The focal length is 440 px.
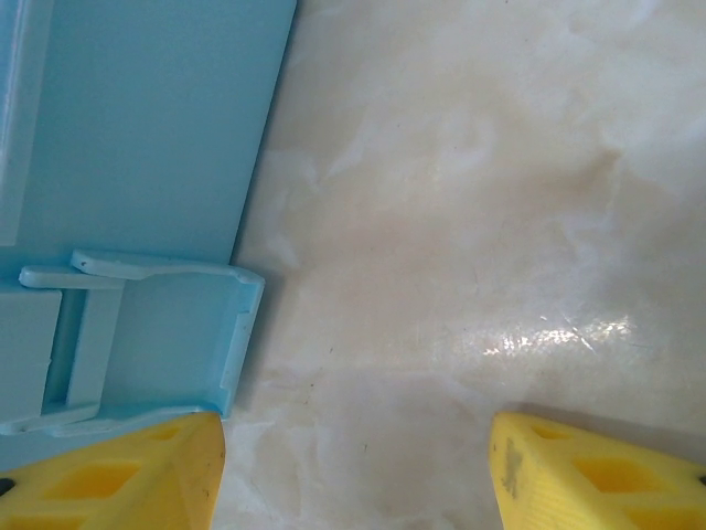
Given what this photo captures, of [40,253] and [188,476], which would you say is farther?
[40,253]

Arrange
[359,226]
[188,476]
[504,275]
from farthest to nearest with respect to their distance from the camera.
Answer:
[359,226], [504,275], [188,476]

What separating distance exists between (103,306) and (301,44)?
0.315 feet

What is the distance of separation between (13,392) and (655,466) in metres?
0.126

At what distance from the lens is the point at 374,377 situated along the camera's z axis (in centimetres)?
11.4

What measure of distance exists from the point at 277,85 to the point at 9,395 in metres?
0.112

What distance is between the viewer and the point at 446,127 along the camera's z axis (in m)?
0.105

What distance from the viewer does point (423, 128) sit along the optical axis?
109mm

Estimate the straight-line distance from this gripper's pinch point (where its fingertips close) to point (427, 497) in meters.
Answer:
0.029

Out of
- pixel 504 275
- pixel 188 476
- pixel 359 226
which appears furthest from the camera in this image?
pixel 359 226

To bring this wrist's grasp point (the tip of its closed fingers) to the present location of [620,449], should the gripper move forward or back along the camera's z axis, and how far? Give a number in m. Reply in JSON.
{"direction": "back", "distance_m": 0.021}

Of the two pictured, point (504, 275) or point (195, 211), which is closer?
point (504, 275)

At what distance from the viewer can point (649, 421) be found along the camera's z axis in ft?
0.260

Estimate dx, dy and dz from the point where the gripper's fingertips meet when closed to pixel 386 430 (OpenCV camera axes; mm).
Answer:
(8, 6, 18)

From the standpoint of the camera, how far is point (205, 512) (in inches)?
3.31

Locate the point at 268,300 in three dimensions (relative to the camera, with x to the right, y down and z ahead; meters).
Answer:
(-0.027, 0.010, 0.139)

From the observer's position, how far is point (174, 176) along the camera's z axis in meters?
0.120

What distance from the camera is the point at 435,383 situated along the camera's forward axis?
104 millimetres

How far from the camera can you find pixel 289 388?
131 mm

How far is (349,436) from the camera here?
0.388 feet

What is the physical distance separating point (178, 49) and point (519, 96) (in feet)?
0.281

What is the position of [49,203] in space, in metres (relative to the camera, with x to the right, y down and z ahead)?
(-0.069, -0.015, 0.097)

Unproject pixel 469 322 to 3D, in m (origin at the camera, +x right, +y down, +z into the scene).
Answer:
(0.027, 0.012, 0.100)

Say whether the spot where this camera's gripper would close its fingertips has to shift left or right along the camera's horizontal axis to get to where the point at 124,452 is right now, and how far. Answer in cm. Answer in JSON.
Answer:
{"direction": "left", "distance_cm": 3.9}

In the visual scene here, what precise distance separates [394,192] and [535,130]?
36 mm

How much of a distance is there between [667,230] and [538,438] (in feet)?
0.147
